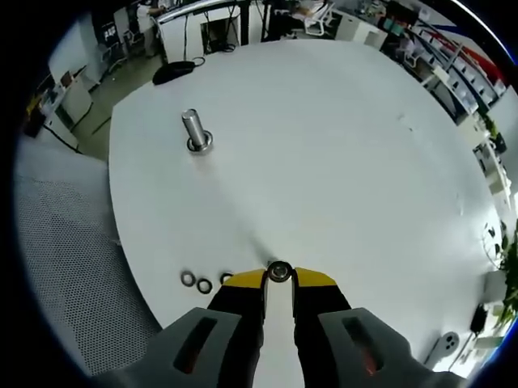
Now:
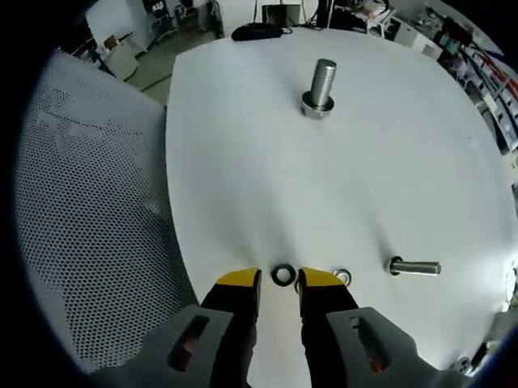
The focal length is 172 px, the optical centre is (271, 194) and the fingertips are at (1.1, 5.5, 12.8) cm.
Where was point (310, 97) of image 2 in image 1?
[193, 140]
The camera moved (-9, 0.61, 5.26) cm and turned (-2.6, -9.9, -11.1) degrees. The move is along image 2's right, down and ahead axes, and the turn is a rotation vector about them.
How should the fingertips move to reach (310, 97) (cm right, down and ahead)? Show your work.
Match in image 1: (193, 140)
Lens distortion: too large to triangulate
Depth by eye: about 15.3 cm
Right of the camera: about 4.0 cm
Down from the camera: about -10.0 cm
From the fingertips = (right, down, depth) - fingertips = (4.0, -10.0, 15.3) - (1.1, 5.5, 12.8) = (2.9, -15.5, 2.5) cm
Between the fingers? no
